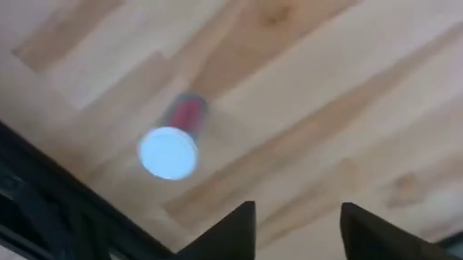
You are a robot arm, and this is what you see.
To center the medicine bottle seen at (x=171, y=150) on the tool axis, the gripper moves 6.3 cm to the left and 1.1 cm up.
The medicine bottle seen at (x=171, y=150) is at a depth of 14.9 cm.
